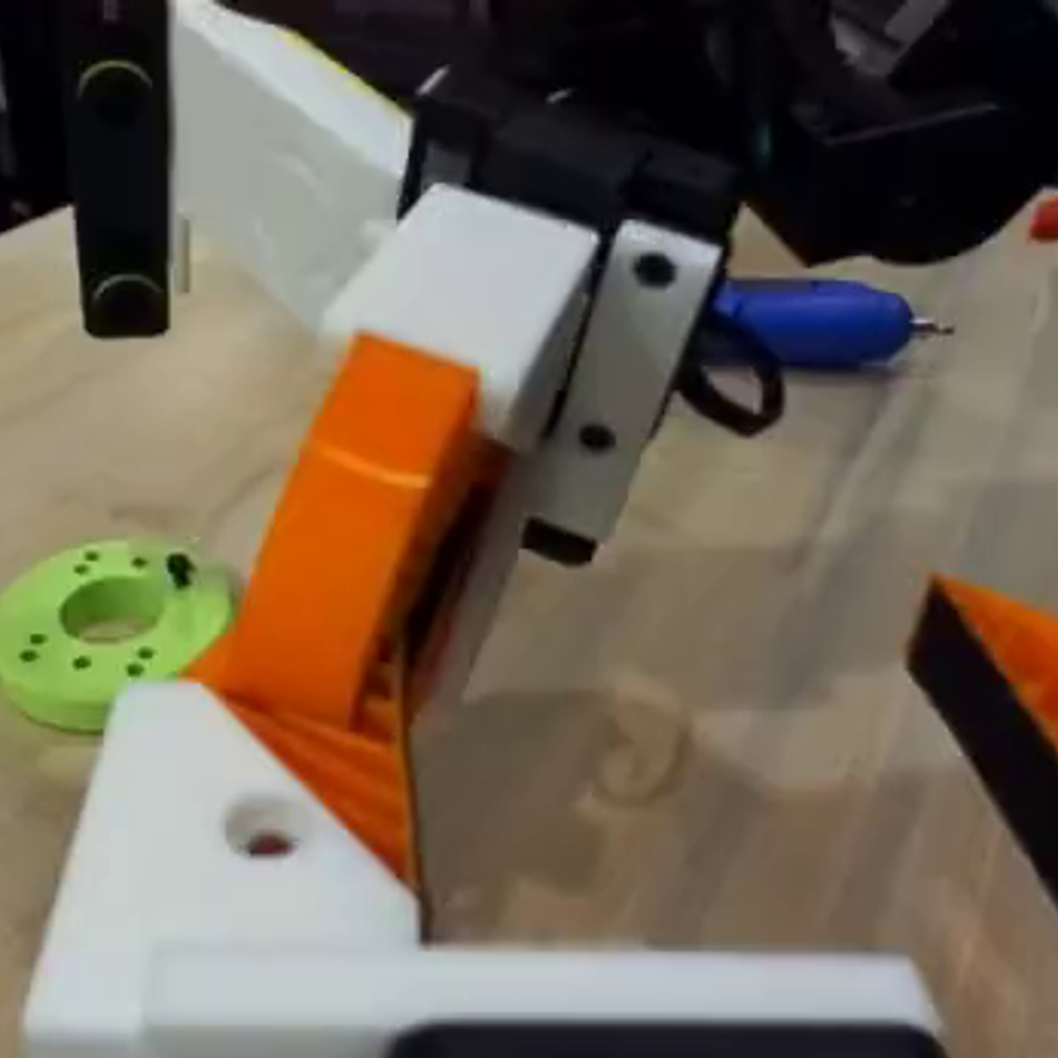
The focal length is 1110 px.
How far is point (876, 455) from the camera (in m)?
0.54
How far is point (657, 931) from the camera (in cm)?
33.2
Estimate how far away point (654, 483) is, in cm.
51.9
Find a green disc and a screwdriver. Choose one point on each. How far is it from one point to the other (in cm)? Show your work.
Green disc: at (111, 614), depth ≈ 42.8 cm
Screwdriver: at (836, 324), depth ≈ 58.7 cm
Difference across the image ≈ 37.0 cm
Depth difference = 58.7 − 42.8 = 15.9 cm
Straight-line distance = √(difference across the image² + depth difference²) = √(37.0² + 15.9²) = 40.3 cm
